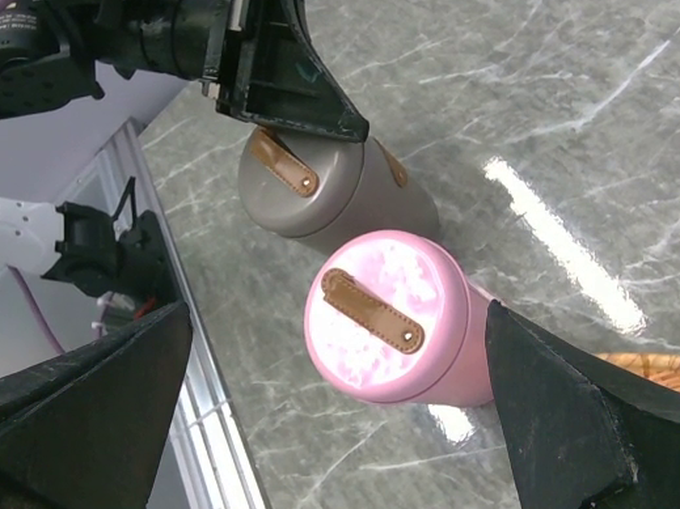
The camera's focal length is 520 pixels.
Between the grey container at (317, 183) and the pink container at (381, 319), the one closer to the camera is the pink container.
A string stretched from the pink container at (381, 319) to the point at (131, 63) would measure twenty-five centimetres.
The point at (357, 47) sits sixty-one centimetres from the camera.
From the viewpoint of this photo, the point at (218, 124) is seventy-one centimetres away.
